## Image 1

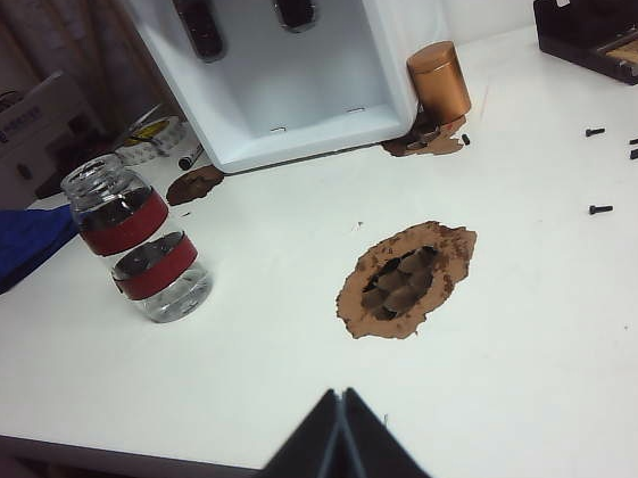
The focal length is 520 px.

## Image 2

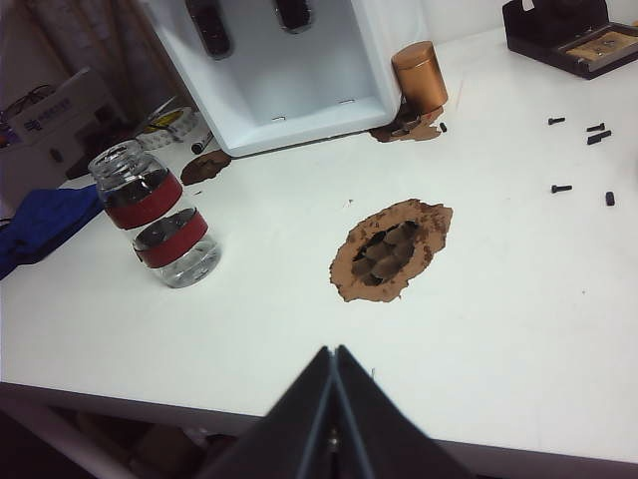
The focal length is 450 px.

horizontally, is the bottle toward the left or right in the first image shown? left
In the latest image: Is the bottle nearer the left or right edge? left
